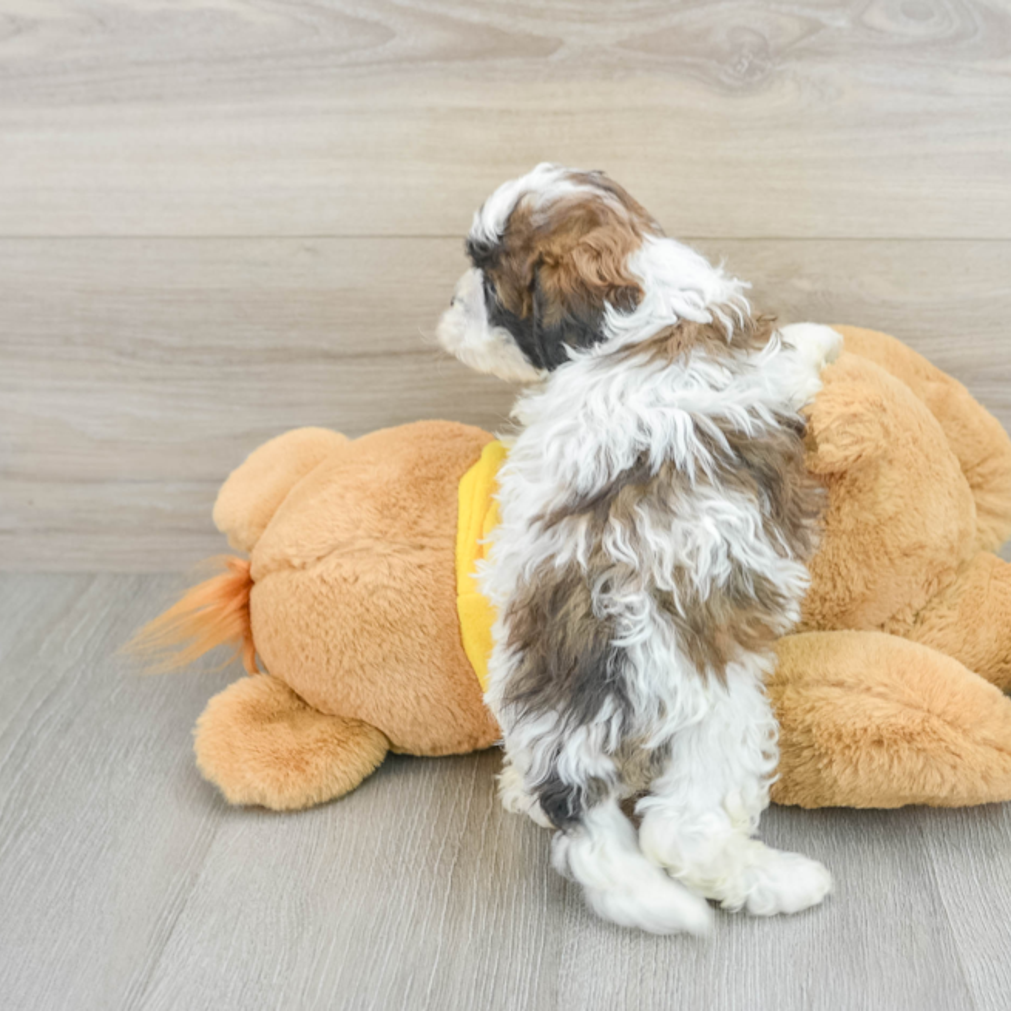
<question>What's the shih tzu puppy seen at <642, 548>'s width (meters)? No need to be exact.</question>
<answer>0.13</answer>
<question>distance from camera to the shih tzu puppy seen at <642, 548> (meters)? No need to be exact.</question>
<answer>0.51</answer>
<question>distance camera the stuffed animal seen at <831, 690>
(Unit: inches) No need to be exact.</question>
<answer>23</answer>
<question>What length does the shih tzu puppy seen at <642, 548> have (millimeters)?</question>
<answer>282</answer>
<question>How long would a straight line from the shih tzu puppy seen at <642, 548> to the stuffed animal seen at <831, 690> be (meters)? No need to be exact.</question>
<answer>0.12</answer>
